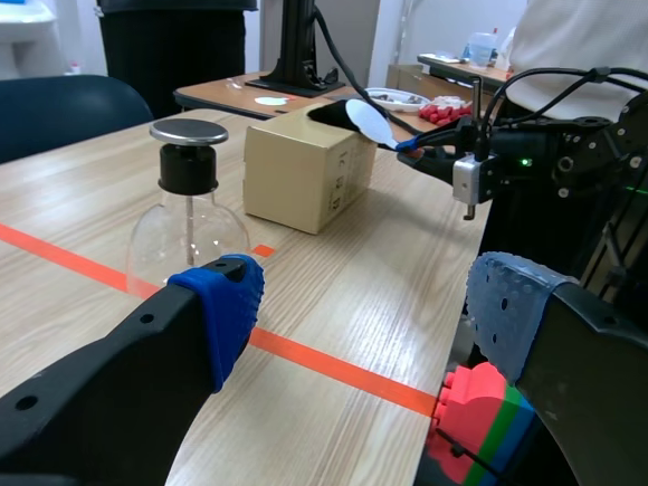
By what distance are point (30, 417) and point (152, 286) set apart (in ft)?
0.859

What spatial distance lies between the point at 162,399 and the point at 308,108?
52.3 centimetres

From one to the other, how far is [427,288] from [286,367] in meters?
0.176

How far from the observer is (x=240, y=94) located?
1.047 metres

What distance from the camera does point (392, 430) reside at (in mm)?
286

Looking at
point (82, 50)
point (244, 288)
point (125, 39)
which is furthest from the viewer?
point (82, 50)

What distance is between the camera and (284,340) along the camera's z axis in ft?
1.149

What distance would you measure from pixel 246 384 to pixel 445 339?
6.76 inches

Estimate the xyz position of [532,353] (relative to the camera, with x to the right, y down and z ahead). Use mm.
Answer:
(49, 26, 101)

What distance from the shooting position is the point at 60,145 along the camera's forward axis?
0.674 metres

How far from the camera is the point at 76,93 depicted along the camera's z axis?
72.1cm

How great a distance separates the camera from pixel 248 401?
296mm

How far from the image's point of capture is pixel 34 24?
2.073 metres

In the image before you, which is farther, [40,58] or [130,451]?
[40,58]

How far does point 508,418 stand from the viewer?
0.261 m

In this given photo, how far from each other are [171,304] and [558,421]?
0.287 ft

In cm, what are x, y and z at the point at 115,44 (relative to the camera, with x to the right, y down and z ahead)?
(-60.0, -57.4, 128.0)

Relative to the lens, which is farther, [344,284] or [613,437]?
[344,284]

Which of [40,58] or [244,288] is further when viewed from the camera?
[40,58]

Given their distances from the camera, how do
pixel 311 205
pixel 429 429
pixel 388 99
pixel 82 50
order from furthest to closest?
1. pixel 82 50
2. pixel 388 99
3. pixel 311 205
4. pixel 429 429

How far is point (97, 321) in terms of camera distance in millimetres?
346

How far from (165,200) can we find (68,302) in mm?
143

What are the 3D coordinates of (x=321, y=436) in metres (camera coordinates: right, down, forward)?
(-0.002, 0.124, 0.278)
